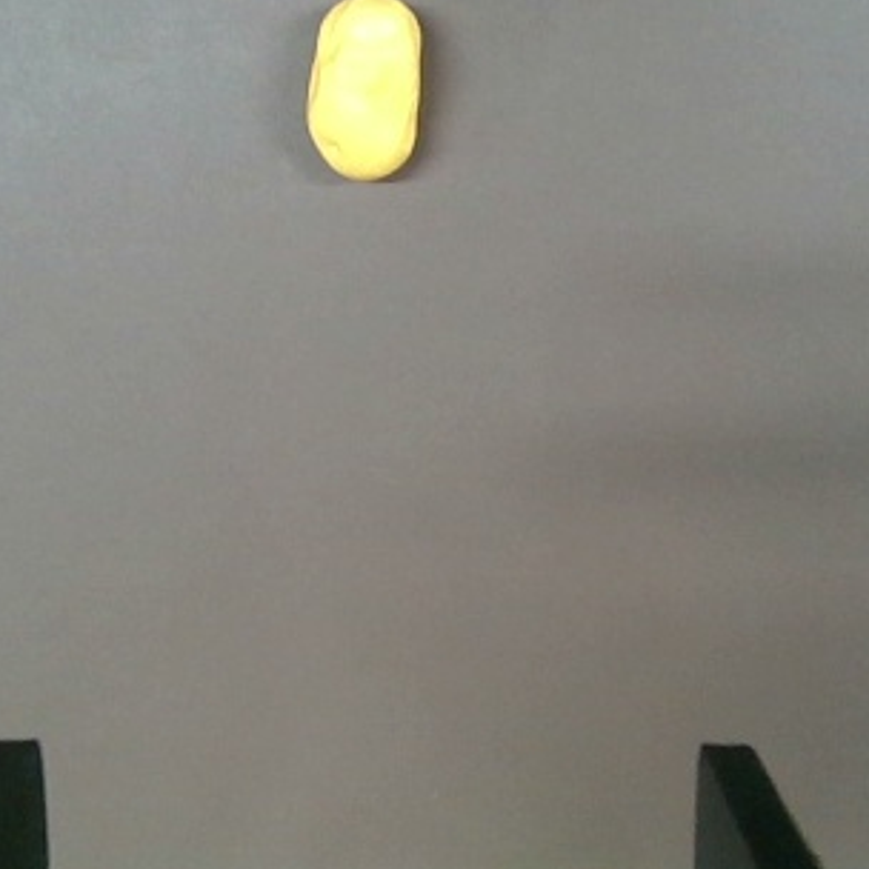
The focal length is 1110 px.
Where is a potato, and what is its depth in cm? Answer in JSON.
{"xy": [373, 84], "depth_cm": 54.0}
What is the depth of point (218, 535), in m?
0.662
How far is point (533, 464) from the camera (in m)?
0.649
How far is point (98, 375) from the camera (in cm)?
64.3
